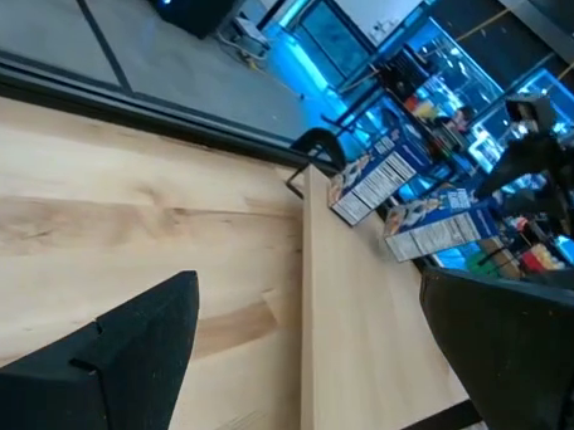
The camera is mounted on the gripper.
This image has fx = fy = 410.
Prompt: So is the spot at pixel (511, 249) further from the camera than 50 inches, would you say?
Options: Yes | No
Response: Yes

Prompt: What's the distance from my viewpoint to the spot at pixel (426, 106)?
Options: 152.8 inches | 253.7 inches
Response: 152.8 inches

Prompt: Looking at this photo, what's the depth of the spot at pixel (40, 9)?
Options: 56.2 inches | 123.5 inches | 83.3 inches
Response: 83.3 inches

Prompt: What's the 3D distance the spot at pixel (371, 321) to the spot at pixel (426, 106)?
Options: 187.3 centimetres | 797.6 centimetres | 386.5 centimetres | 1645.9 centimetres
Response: 386.5 centimetres

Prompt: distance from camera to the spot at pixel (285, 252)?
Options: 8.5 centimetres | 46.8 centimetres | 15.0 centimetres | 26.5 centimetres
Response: 46.8 centimetres

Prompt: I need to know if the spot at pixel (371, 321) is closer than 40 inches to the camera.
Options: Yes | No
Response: Yes

